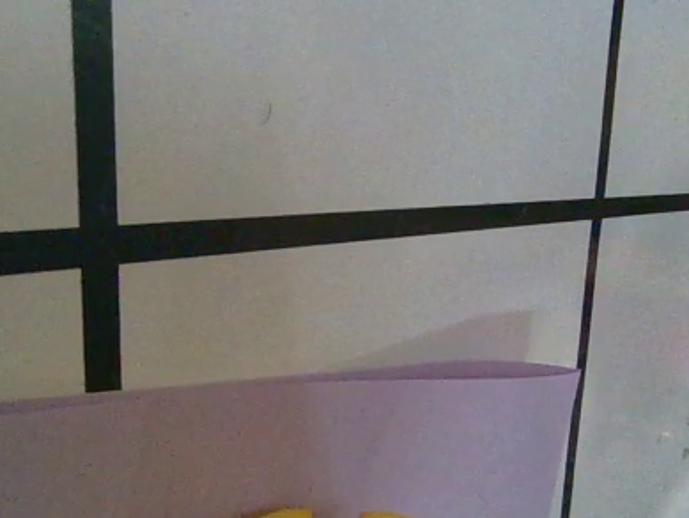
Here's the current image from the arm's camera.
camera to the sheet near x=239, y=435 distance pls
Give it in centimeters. Close to 8.4 centimeters.
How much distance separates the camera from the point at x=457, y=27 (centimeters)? Somewhere near 10.1 centimeters.
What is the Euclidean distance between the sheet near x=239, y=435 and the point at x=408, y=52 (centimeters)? approx 5.5 centimeters
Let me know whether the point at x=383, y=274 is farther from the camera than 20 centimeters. no
